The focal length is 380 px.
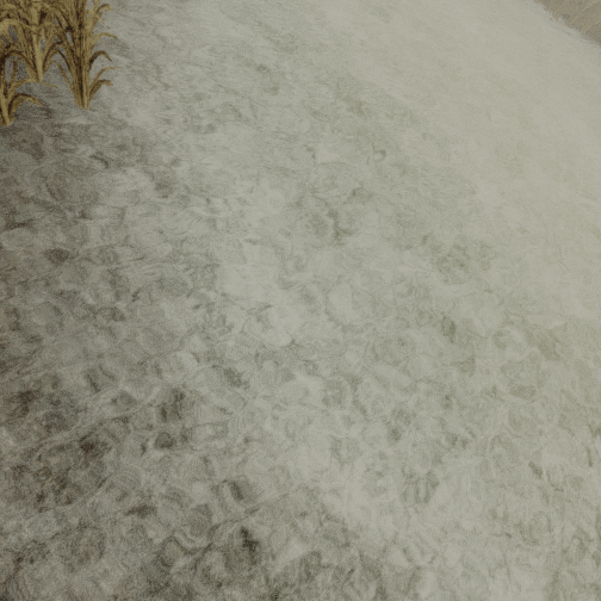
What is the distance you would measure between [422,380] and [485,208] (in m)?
4.13

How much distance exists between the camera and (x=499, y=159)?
27.0 ft

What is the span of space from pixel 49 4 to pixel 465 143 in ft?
24.4

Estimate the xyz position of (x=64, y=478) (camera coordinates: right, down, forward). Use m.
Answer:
(-1.81, 1.36, 3.03)

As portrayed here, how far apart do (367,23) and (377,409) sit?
911 centimetres

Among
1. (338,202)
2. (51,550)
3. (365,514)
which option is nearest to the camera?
(51,550)

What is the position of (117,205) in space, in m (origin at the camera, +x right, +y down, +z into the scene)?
(-2.04, -1.07, 4.20)

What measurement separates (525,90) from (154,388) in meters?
12.8

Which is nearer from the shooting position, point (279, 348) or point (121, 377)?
point (121, 377)

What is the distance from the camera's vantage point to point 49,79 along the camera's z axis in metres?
4.58

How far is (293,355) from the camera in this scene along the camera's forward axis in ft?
13.9

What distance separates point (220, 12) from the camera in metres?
6.61

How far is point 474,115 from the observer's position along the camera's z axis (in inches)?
345

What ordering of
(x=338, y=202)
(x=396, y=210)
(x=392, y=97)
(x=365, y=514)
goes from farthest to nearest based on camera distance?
(x=392, y=97) > (x=396, y=210) > (x=338, y=202) > (x=365, y=514)

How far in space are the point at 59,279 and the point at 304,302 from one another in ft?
8.35

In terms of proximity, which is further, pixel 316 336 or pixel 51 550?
pixel 316 336

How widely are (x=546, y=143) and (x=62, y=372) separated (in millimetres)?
11515

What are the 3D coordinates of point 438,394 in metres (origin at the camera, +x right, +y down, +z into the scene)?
(1.69, 1.13, 4.74)

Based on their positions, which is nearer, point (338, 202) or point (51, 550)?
point (51, 550)

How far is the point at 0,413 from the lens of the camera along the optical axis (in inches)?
120

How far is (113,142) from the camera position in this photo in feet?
14.9

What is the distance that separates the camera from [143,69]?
5.25 meters

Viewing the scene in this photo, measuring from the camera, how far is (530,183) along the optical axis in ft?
27.1
